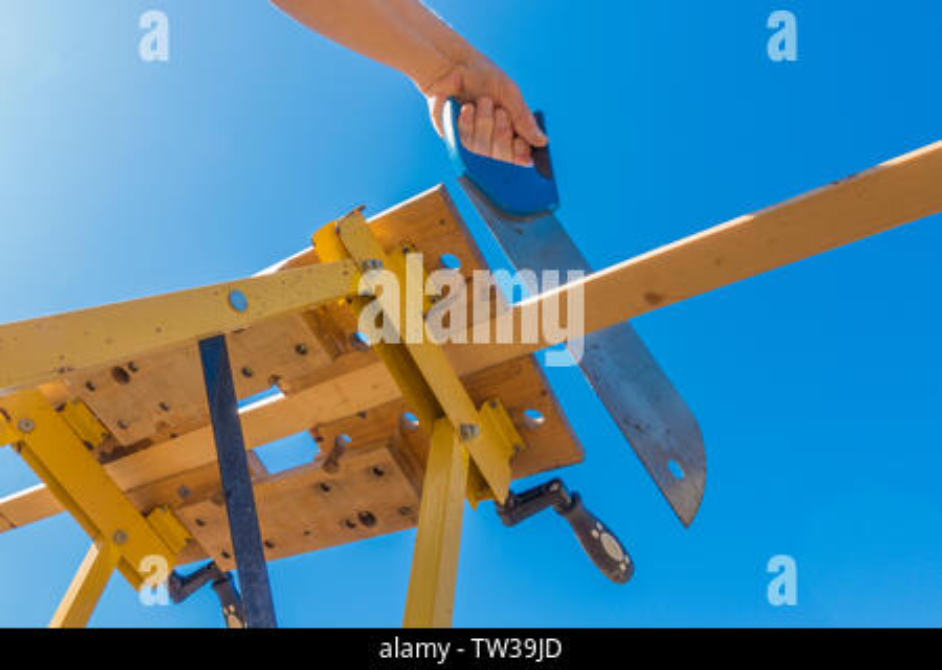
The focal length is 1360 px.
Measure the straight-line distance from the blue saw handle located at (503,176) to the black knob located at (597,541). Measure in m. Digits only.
0.39
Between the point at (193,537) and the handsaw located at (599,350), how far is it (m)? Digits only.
0.51
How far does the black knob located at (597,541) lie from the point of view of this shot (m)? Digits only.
1.35
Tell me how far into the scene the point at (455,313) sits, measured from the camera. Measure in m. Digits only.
1.29
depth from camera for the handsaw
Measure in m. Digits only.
1.29
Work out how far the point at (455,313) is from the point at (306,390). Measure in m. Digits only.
0.17
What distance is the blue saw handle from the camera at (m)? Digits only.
1.19
